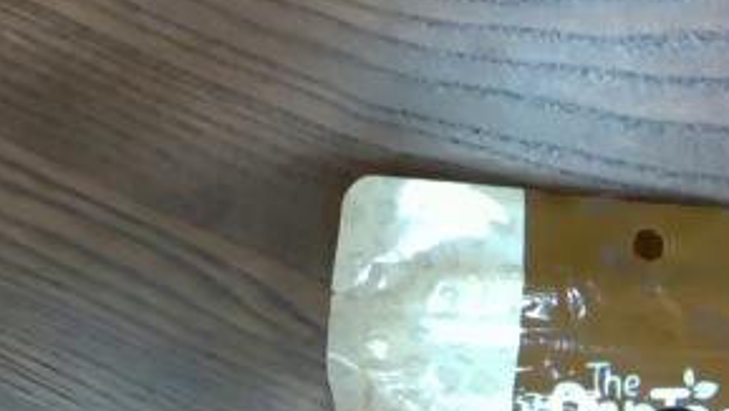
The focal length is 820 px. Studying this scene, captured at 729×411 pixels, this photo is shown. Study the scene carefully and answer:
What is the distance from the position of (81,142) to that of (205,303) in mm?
59

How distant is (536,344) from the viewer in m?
0.20

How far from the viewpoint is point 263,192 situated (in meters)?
0.23

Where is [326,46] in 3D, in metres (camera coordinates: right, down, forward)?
(-0.011, -0.044, 0.227)

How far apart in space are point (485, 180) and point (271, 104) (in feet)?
0.21

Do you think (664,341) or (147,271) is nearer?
(664,341)

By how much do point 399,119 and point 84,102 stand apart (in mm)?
90

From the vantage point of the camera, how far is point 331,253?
0.24 meters

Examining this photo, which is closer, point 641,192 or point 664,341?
point 664,341

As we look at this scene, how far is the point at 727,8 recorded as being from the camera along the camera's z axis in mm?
233

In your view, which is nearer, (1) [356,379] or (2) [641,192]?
(1) [356,379]

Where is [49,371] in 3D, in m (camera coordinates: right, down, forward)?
(-0.095, 0.050, 0.239)

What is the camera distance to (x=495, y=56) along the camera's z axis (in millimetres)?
231

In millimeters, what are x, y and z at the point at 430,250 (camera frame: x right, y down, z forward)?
(14, 10, 196)

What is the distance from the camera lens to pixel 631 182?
0.24 meters

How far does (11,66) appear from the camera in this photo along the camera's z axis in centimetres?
22.2

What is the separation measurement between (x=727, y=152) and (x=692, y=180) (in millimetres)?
12

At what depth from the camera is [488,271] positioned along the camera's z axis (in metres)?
0.20

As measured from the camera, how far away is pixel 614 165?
239 millimetres

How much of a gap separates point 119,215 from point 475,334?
0.345 feet

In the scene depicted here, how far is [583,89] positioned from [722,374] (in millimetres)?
79
